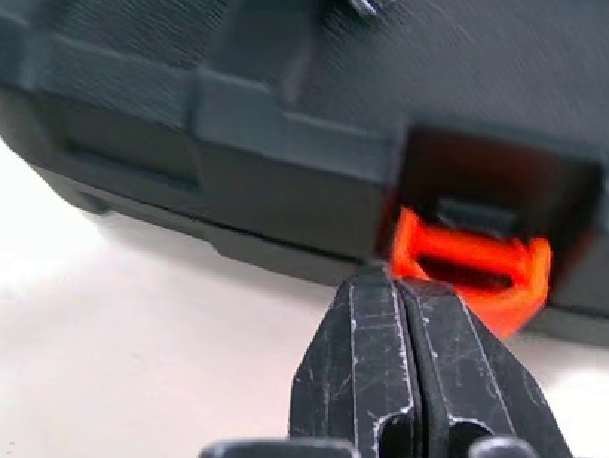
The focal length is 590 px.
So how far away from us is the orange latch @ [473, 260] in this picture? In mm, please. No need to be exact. ~110 mm.
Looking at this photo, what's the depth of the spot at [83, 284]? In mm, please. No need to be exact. ~174 mm.
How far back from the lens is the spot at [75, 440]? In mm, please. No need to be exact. ~153 mm.
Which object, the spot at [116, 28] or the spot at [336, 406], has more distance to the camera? The spot at [116, 28].
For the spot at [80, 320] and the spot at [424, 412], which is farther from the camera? The spot at [80, 320].
